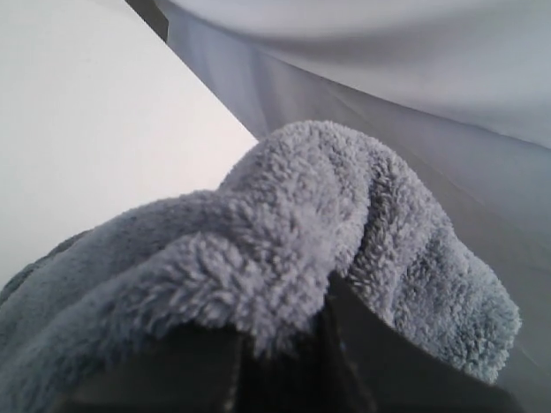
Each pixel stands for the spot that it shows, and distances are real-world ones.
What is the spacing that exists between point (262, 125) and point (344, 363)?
1258mm

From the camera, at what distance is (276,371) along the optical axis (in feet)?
0.27

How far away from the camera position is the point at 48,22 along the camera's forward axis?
643mm

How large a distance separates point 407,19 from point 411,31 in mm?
23

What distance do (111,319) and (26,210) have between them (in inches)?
17.55

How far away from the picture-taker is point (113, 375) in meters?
0.06

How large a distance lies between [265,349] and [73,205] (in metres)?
0.45

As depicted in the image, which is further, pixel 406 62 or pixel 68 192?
pixel 406 62

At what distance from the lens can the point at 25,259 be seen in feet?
1.41

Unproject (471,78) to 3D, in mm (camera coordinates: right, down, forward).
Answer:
(360, -235, 797)

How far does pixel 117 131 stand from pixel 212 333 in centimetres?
53.0

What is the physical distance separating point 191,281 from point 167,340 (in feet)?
0.03

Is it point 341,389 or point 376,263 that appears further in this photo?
point 376,263

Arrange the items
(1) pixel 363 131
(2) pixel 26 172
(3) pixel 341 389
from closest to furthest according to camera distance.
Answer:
(3) pixel 341 389
(2) pixel 26 172
(1) pixel 363 131

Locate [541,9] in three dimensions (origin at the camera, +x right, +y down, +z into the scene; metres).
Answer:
(0.418, -0.310, 0.674)

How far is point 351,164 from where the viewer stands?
0.12m

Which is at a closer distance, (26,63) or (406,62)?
(26,63)

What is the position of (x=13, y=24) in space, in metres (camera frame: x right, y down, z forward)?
(-0.375, -0.261, 0.620)

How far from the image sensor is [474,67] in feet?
2.57

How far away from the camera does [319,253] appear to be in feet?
0.31

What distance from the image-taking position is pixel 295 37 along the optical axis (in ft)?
3.41

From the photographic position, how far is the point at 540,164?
78.0 centimetres

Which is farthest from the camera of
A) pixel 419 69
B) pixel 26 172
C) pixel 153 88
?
pixel 419 69
